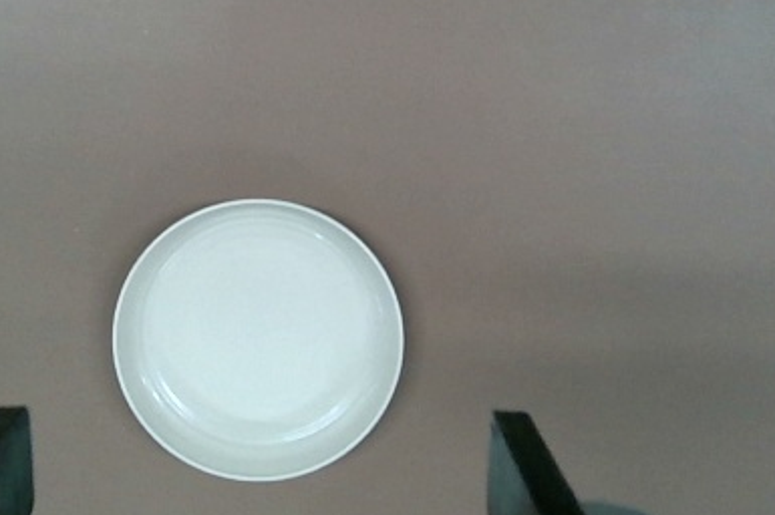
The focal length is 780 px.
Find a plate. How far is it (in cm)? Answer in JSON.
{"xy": [258, 324], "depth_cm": 54.9}
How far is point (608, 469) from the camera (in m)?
0.560
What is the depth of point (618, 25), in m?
0.536
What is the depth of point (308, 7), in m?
0.537
